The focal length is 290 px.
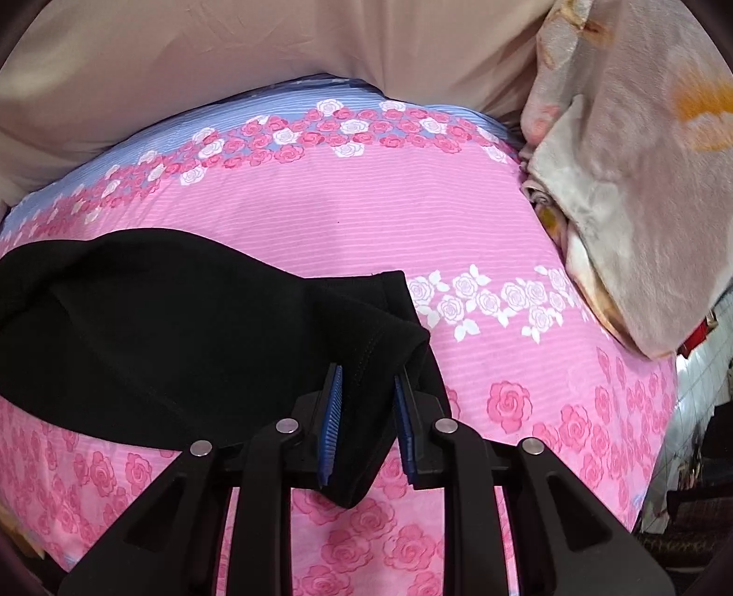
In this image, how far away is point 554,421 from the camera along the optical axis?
0.557ft

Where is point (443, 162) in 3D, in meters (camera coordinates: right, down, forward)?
(0.090, -0.156, 0.301)

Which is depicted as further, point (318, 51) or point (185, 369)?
point (318, 51)

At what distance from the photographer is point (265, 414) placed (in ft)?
0.537

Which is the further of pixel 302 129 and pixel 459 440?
pixel 302 129

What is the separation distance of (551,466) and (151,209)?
1.289 feet

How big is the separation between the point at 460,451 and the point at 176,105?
0.530 m

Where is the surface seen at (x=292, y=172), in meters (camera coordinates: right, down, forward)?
(-0.080, -0.136, 0.284)

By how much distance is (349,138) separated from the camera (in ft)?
1.037

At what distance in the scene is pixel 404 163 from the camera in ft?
0.968

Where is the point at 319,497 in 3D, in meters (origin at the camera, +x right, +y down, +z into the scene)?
(-0.029, 0.125, 0.147)

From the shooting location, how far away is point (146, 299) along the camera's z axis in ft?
0.632

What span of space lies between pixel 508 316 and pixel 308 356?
0.158 metres

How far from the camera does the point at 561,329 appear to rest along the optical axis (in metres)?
0.209

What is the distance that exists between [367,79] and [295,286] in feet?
1.164

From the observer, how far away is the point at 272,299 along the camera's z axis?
18.1 cm

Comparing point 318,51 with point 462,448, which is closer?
point 462,448

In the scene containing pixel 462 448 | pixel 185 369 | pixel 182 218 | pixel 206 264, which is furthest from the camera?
pixel 182 218

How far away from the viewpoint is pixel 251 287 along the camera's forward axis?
0.614 ft

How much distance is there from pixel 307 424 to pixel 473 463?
0.050m

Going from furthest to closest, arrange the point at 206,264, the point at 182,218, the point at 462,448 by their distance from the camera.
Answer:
the point at 182,218
the point at 206,264
the point at 462,448

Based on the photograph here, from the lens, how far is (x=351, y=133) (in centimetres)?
32.2

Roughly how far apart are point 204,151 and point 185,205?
105mm
